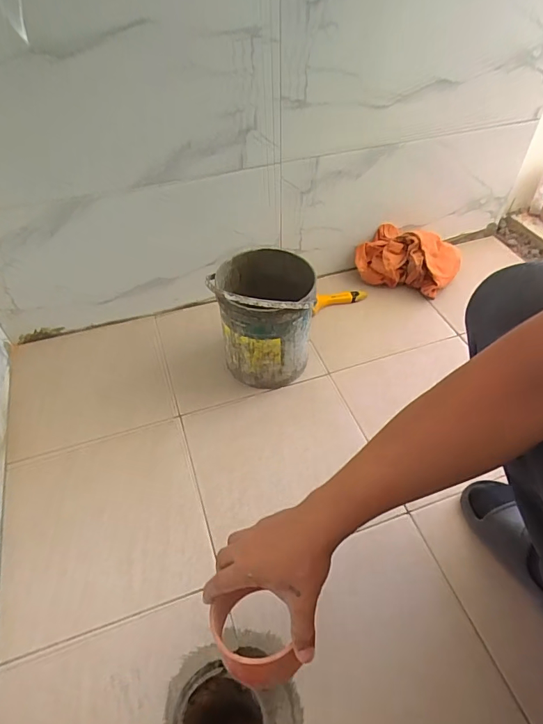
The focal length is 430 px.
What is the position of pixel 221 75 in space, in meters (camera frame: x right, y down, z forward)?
(-0.078, -0.445, 0.671)

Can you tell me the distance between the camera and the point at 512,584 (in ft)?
1.972

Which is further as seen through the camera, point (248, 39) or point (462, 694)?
point (248, 39)

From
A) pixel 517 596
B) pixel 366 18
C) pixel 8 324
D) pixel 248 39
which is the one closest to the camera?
pixel 517 596

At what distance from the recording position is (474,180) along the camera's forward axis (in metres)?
1.012

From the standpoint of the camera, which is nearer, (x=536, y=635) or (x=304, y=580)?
(x=304, y=580)

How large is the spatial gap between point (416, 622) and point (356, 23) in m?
0.972

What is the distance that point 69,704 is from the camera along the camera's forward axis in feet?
1.767

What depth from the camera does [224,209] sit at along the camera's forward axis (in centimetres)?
85.6

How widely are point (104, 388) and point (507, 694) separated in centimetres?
84.9

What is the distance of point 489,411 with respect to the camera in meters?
0.353

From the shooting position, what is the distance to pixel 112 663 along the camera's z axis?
55.8 cm

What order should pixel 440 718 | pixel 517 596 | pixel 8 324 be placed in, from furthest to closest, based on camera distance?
pixel 8 324
pixel 517 596
pixel 440 718

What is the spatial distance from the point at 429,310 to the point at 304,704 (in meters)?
0.777

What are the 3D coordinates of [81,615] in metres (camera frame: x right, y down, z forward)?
(-0.257, 0.343, 0.586)

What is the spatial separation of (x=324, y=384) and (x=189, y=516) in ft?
1.147

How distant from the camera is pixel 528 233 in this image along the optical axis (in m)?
1.133

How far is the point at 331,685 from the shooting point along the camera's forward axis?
550 mm

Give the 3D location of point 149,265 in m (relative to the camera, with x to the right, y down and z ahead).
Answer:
(-0.250, -0.197, 0.886)

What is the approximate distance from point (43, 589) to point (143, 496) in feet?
0.574

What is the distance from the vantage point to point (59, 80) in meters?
0.586

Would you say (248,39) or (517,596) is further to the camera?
(248,39)

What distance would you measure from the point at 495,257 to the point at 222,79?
760 millimetres
